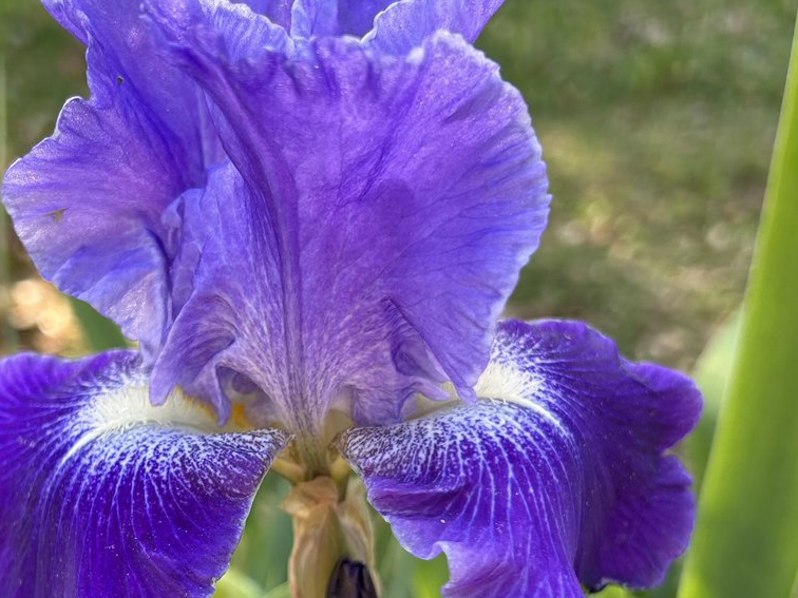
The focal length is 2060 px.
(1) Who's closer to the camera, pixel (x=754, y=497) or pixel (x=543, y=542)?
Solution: Pixel (x=543, y=542)
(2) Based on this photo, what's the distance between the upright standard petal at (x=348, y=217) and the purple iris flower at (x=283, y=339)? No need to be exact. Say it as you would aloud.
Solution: Twenty-seven millimetres
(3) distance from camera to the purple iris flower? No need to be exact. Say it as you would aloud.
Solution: Three hundred thirty-seven millimetres
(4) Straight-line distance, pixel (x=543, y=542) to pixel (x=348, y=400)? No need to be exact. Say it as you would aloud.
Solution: Forty-six millimetres
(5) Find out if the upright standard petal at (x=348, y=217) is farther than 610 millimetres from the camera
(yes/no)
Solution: No
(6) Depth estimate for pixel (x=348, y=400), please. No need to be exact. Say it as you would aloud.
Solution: Three hundred forty-four millimetres
